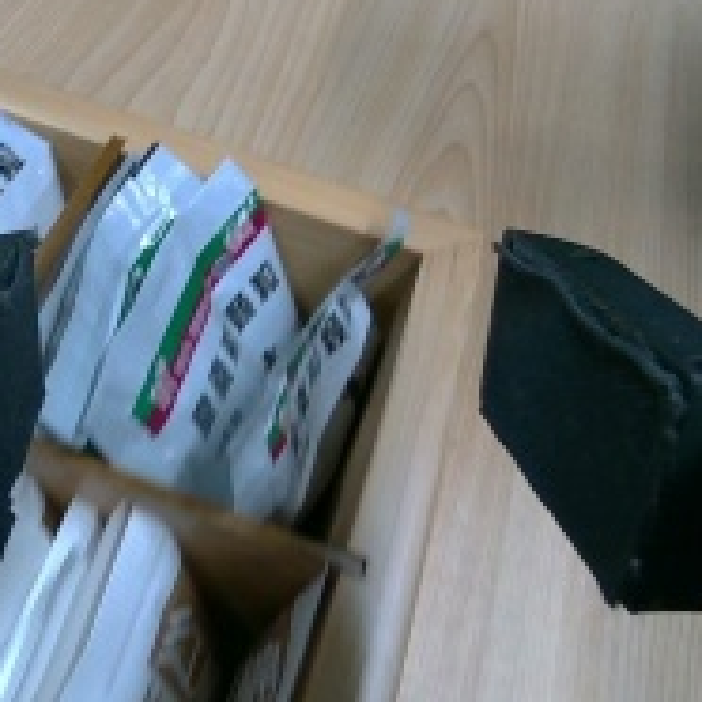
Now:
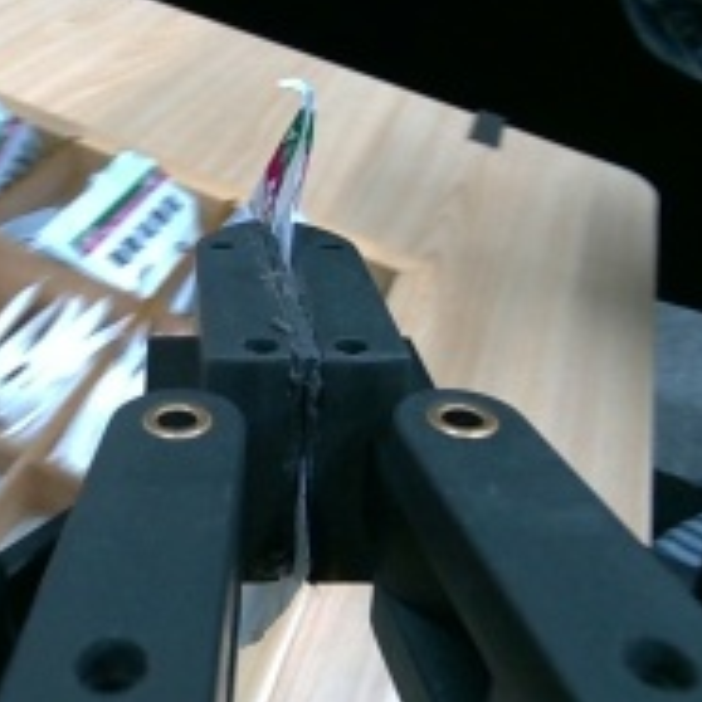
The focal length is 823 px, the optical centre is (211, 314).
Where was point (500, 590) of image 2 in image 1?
on the gripper
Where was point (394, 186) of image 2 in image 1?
[390, 44]
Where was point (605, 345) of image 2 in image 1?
out of view
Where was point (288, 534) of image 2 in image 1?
on the gripper
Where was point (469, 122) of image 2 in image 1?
out of view
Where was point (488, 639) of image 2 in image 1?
on the gripper
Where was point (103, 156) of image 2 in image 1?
out of view
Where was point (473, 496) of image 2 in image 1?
on the gripper
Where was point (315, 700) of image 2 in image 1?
out of view
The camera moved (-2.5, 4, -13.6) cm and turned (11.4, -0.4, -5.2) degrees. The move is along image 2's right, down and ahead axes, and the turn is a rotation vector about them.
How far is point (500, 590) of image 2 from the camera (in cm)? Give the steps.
Match in image 1: it moves with the camera, so can't triangulate
Depth: about 5.7 cm
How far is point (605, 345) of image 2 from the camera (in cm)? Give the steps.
Match in image 1: out of view, so can't triangulate
Depth: about 41.0 cm
